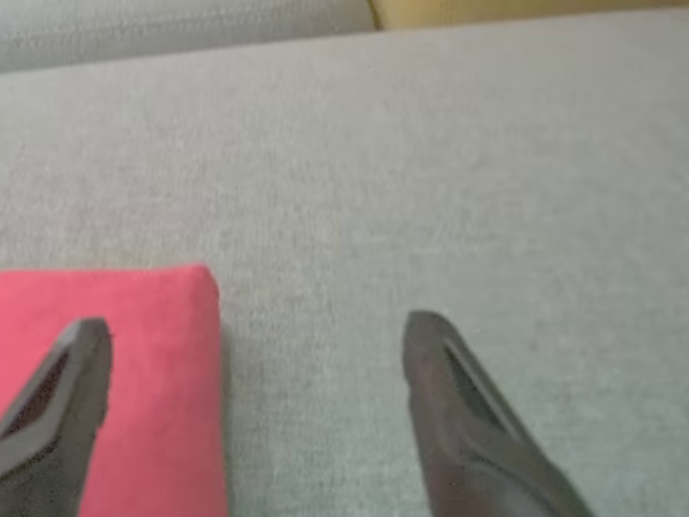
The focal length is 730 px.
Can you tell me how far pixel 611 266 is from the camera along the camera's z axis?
231 mm

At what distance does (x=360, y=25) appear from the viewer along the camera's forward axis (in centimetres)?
59.2

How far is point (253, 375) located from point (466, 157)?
128mm

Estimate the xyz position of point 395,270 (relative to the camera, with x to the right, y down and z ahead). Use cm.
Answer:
(1.5, 0.4, 22.9)

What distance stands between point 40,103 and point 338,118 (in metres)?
0.147

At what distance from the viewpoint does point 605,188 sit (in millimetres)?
263

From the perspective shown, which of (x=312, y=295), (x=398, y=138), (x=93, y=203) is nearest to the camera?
(x=312, y=295)

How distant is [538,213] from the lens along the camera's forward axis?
0.251 m

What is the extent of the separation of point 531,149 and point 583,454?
13.5 centimetres

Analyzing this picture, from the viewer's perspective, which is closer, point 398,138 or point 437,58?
point 398,138

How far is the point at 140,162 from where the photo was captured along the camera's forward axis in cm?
28.2

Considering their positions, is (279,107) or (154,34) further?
(154,34)

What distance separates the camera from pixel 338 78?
341 mm

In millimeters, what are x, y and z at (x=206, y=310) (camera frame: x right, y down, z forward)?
(-36, 14, 186)

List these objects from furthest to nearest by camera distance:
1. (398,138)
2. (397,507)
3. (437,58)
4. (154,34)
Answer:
(154,34)
(437,58)
(398,138)
(397,507)

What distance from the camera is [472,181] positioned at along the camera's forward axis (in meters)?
0.267

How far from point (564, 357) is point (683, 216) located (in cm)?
8.1

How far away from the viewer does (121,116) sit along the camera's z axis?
317mm

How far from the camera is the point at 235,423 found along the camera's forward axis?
0.185 m

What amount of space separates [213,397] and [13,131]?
8.00 inches

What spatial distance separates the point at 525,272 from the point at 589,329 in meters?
0.027

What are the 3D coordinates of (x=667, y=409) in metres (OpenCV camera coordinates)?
(0.080, 0.038, 0.192)

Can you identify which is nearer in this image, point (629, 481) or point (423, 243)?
point (629, 481)
